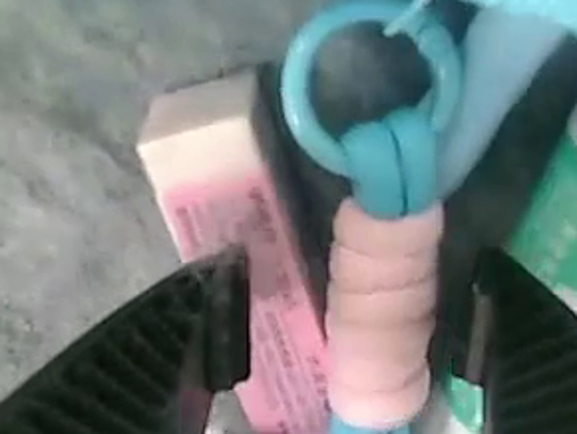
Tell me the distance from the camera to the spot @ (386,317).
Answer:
Close to 4.9 inches.
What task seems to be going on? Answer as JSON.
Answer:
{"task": "reaching to grasp an item between the open jaws", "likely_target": "pink ribbed piece attached to a blue ring"}
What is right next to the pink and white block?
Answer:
A pink ribbed piece attached to a blue ring is right next to the block.
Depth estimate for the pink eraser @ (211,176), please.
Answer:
Somewhere near 5.1 inches.
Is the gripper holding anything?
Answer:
The gripper's jaws are open and don't appear to be holding anything.
